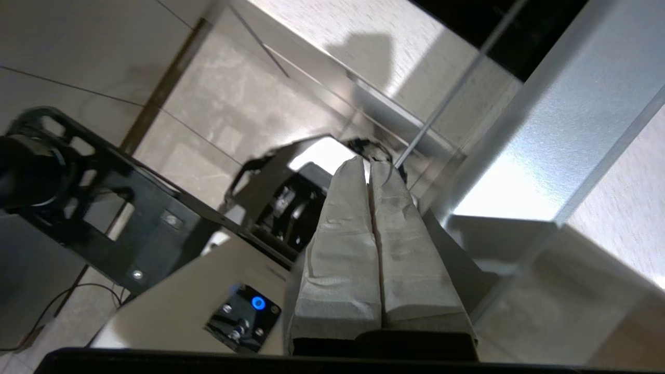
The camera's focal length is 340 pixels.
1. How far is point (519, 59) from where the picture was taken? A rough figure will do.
0.35m
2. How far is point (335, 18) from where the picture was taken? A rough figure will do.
0.37m
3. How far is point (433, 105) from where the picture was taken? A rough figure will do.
0.36m
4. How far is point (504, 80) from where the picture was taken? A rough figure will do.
0.35m
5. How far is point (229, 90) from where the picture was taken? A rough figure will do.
1.15m
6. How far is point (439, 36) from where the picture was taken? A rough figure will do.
0.36m
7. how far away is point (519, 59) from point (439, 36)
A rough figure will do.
0.09m
